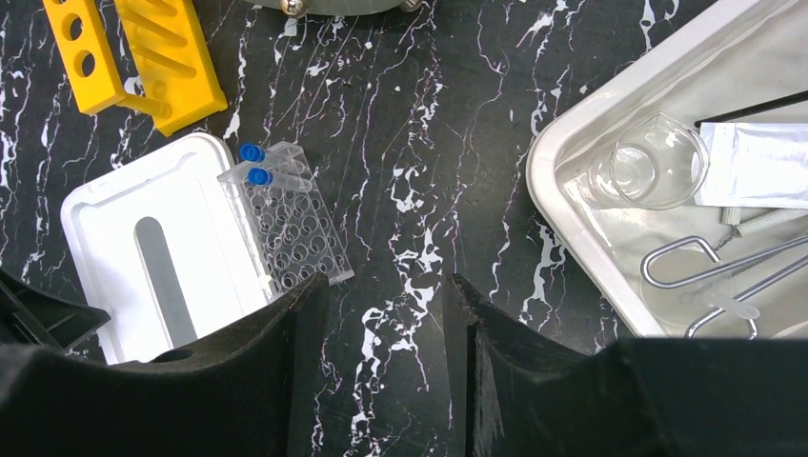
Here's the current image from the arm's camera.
In gripper-forward terms, how far away is the small white packet at (758, 151) from the tips, in cm? No need to be exact.

around 14 centimetres

For alignment with the small white packet at (758, 151), what lateral step should the arm take, in cm? No need to be exact.

right by 26 centimetres

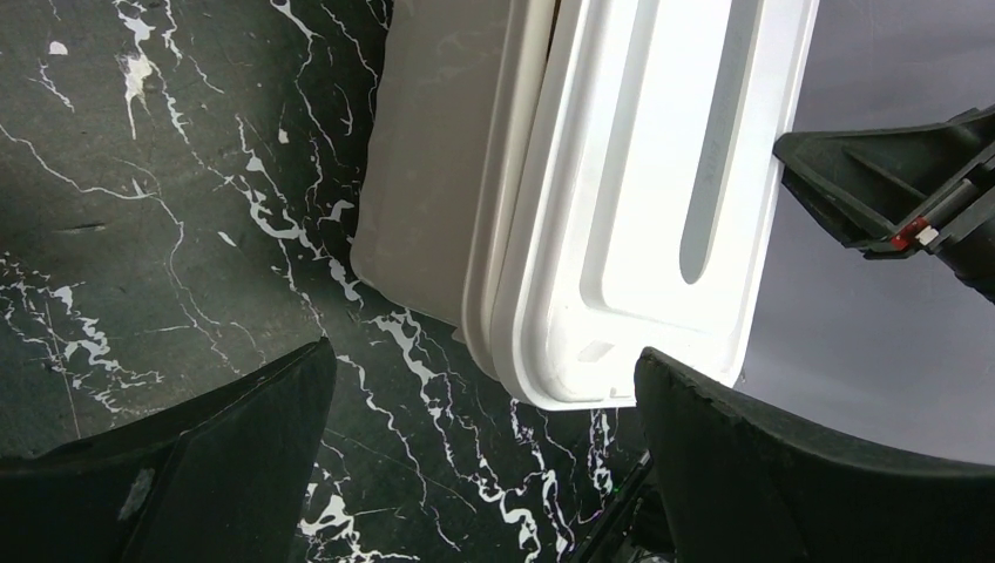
In gripper-forward terms, how far away is the lid at (630, 258) from the tips, in cm? No need to be exact.

around 5 centimetres

For alignment with the lid at (630, 258), what lateral step should the arm take, in cm? No need to be exact.

right by 6 centimetres

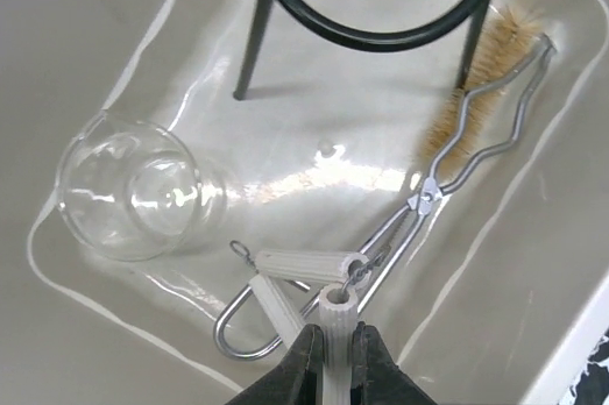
In gripper-forward terms, how far away is the small brush from the tips, in cm? No need to be exact.

around 19 centimetres

For alignment with the small brush, what lateral step should the arm take, in cm? No need to be exact.

right by 9 centimetres

